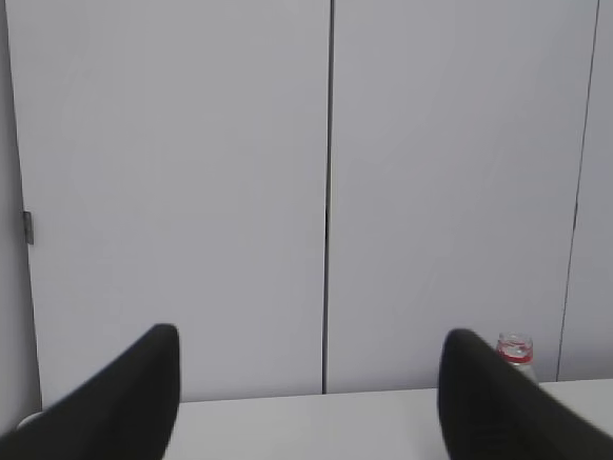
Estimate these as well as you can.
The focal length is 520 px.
far object point 398,317 vs point 169,123	Point 398,317.
d(point 331,342, the small metal fitting @ 28,227)	378 mm.
the small metal fitting @ 28,227 z-depth	580 mm.
point 261,313 depth estimate	638 mm.
depth of point 344,438	578 mm.
point 331,342 or point 472,350 farther away	Point 331,342.
point 280,328 z distance from camera	648 mm.
Euclidean point 344,438–point 472,350	517 mm.
